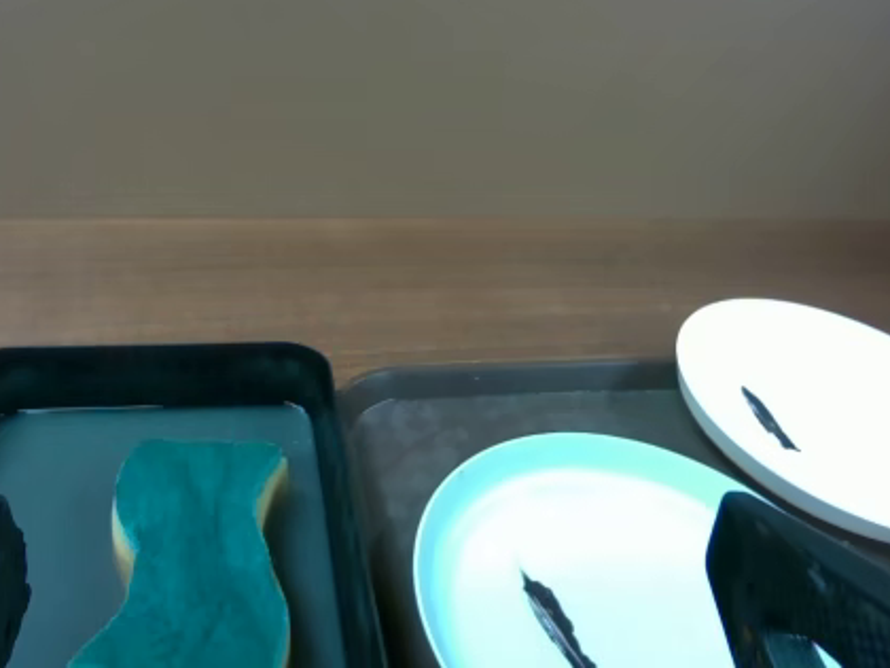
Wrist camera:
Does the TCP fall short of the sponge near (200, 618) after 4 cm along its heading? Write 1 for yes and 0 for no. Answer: 1
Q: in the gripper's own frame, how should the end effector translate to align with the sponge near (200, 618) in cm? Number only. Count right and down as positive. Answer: [-5.7, +13.4]
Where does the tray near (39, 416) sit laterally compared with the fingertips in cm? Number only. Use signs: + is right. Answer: -17.1
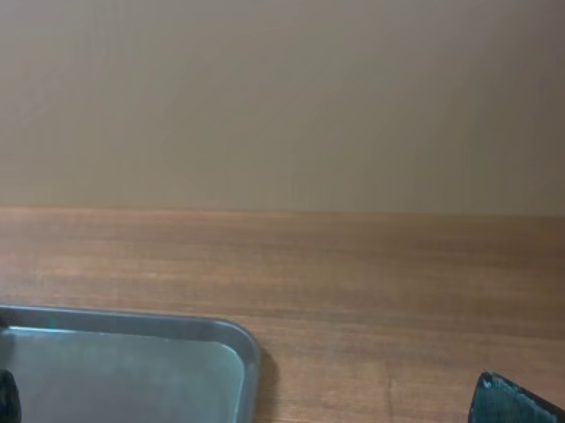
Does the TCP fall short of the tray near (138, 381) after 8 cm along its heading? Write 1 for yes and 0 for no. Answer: 1
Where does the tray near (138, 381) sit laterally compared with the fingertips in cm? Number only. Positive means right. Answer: -8.2
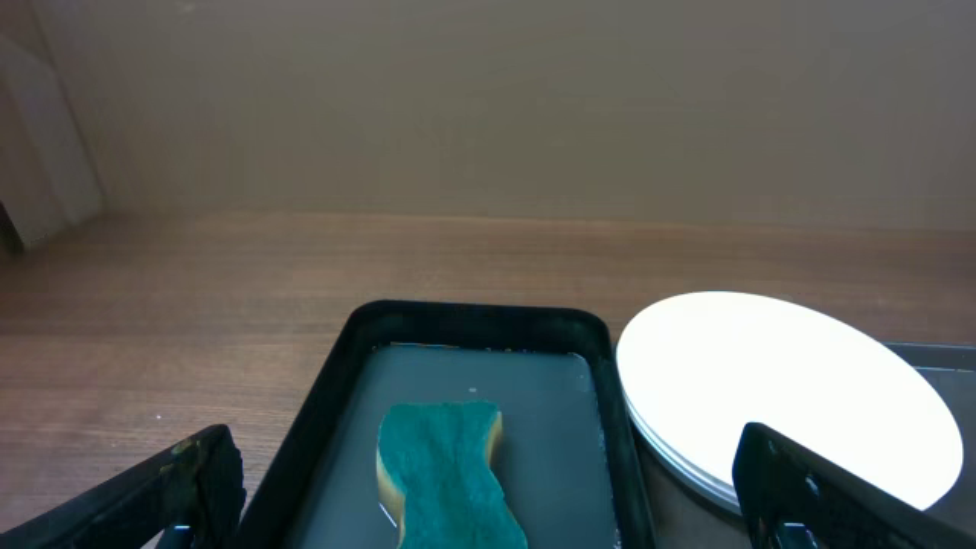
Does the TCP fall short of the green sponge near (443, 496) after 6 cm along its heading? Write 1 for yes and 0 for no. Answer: 1
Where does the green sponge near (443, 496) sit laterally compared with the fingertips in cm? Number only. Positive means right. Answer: -2.2
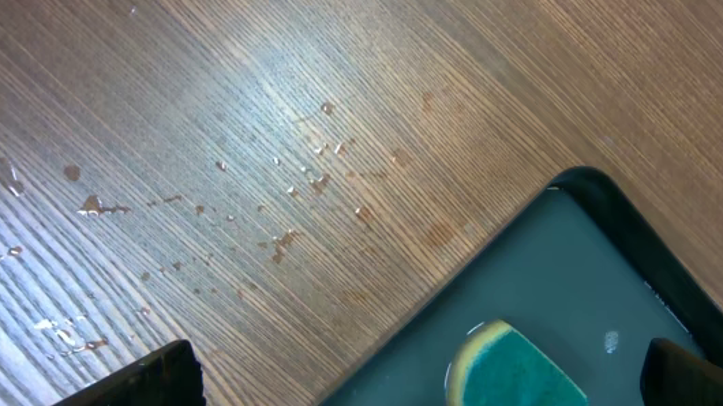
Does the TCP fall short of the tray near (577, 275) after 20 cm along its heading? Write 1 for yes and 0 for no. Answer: 0
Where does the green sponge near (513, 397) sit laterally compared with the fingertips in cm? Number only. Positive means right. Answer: +5.2
